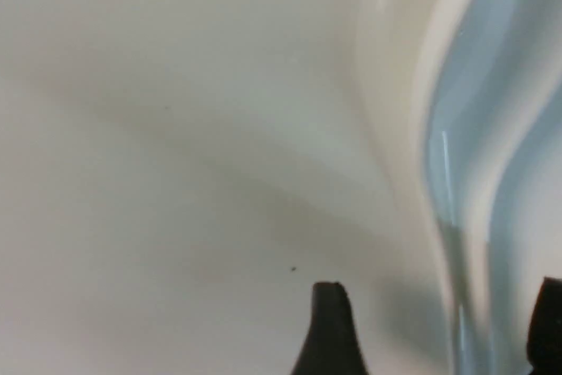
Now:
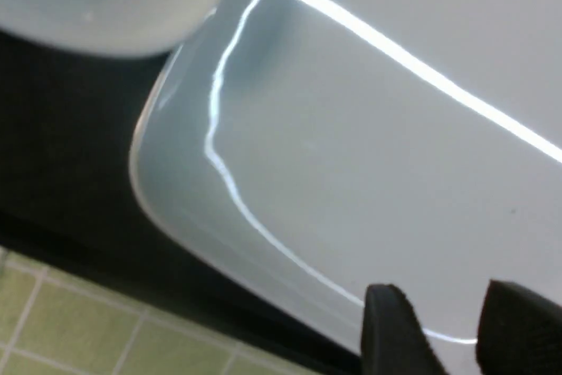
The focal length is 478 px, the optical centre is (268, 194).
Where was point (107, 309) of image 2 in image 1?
out of view
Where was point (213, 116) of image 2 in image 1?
out of view
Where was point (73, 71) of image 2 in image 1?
out of view
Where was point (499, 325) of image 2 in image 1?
on the gripper
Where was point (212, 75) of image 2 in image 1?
out of view
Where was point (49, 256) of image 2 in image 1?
out of view
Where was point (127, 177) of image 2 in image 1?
out of view
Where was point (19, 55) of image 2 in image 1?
out of view
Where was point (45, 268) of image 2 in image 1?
out of view
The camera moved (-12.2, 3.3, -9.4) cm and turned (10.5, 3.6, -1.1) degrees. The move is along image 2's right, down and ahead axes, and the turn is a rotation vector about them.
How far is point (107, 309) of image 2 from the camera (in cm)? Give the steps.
In image 1: out of view, so can't triangulate
Estimated depth ≈ 22.1 cm
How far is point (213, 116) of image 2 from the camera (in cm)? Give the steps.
In image 1: out of view, so can't triangulate
Estimated depth ≈ 20.6 cm
